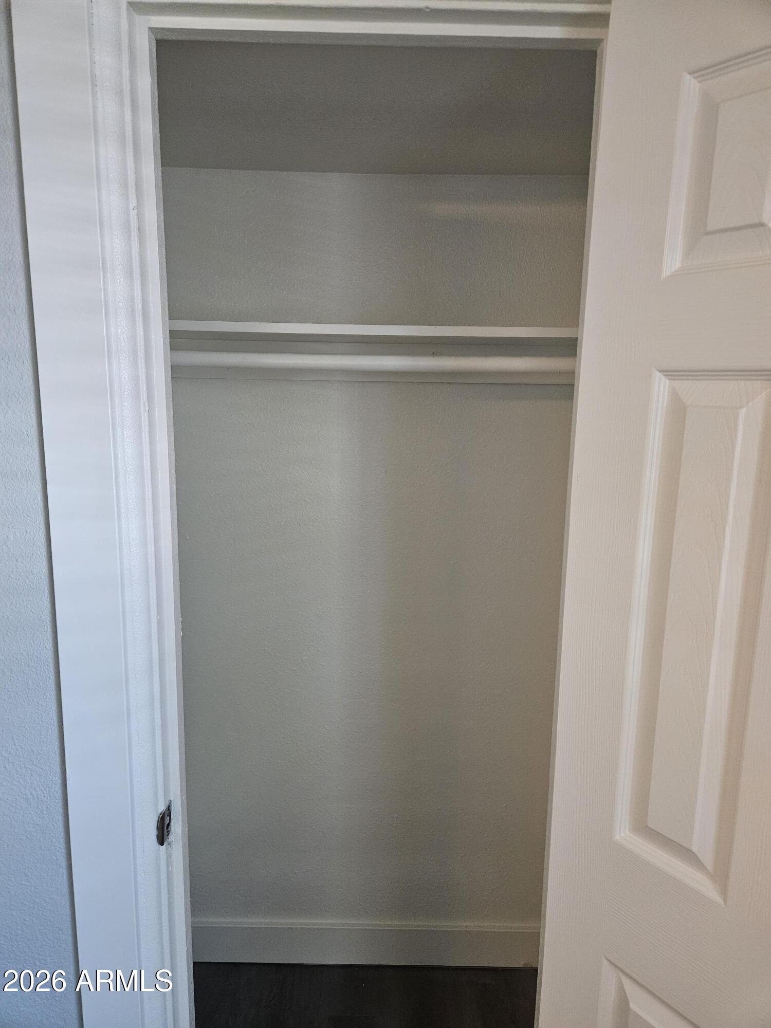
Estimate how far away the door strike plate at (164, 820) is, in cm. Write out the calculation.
Edges: (169, 800), (164, 845)
Actual span ≈ 6.9 cm
Apparent span = sqrt((169 - 164)^2 + (845 - 800)^2) = 45 px
Focal length ≈ 680 px
Distance from the camera = focal length * actual span / apparent span = 680 * 6.9 / 45 = 104.3 cm
